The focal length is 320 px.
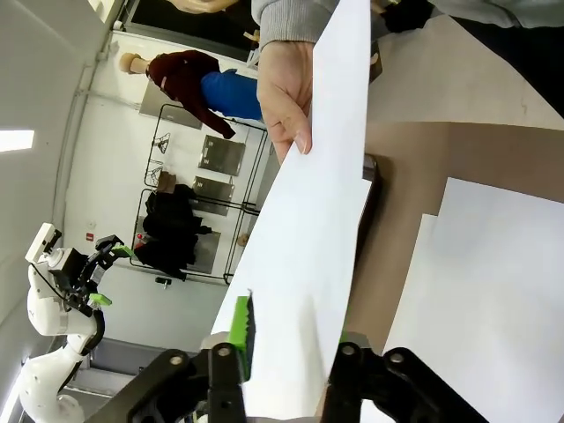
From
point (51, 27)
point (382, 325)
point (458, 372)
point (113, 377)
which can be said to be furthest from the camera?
point (113, 377)

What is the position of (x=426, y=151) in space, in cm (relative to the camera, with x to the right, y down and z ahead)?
(16.5, -8.1, 34.1)

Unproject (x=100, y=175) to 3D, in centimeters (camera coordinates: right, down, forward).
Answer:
(-233.2, -57.1, 354.5)

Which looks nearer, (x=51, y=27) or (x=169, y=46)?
(x=51, y=27)

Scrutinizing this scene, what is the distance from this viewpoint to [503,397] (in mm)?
185

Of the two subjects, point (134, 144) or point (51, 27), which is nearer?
point (51, 27)

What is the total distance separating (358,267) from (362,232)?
1.95 inches

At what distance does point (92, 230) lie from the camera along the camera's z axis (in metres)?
3.666

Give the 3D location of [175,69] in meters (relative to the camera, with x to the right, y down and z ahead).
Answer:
(-0.672, -0.935, 1.730)

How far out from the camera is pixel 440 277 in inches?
11.36

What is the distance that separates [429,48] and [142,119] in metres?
3.304

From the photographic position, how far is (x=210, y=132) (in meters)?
3.817

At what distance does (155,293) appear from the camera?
161.36 inches

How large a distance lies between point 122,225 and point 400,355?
4.258m

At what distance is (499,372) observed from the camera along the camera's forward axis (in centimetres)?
19.8

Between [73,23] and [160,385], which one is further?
[73,23]

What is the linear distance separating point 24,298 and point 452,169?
393.0 centimetres

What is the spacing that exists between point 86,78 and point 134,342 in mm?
3696

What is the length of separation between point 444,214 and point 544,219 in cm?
11.6

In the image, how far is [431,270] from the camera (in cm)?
30.2

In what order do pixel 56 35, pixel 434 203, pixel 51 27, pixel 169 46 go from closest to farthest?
pixel 434 203
pixel 51 27
pixel 56 35
pixel 169 46

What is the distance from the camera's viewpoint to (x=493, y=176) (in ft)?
0.811

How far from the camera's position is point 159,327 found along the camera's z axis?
13.745 ft
